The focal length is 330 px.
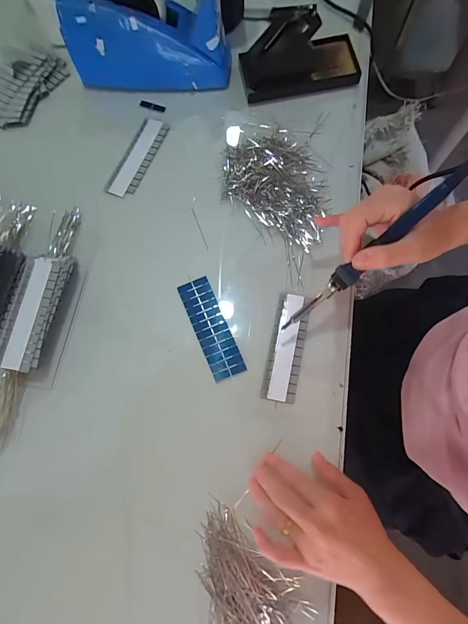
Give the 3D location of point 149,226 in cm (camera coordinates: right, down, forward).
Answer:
(-10.9, -11.0, 43.8)

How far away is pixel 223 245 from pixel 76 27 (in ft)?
1.05

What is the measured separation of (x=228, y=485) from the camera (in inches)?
13.77

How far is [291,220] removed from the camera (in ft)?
1.43

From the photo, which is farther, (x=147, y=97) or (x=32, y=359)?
(x=147, y=97)

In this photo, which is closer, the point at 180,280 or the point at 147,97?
the point at 180,280

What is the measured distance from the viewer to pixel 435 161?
1.09m

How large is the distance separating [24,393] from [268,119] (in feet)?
1.56

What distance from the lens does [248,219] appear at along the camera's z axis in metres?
0.44

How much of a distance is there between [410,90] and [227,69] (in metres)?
1.40

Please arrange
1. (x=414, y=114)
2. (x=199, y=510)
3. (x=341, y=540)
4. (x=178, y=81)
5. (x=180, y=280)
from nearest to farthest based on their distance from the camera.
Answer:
(x=341, y=540), (x=199, y=510), (x=180, y=280), (x=178, y=81), (x=414, y=114)

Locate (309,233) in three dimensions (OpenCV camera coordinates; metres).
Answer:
(0.095, -0.099, 0.427)

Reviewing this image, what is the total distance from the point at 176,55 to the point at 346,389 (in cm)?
49.2

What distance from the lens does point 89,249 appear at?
0.43 meters

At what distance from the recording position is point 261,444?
357 mm

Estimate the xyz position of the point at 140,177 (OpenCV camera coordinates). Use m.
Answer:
(-0.126, -0.181, 0.463)

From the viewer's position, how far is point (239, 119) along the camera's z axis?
1.594 ft

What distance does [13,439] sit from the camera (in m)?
0.37

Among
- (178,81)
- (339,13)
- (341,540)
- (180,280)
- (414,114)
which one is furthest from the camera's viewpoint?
(414,114)

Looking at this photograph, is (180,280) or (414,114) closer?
(180,280)

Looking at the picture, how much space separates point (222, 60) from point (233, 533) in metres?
0.58

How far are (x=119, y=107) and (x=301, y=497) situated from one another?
1.831 feet

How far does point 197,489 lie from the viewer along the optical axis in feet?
1.16
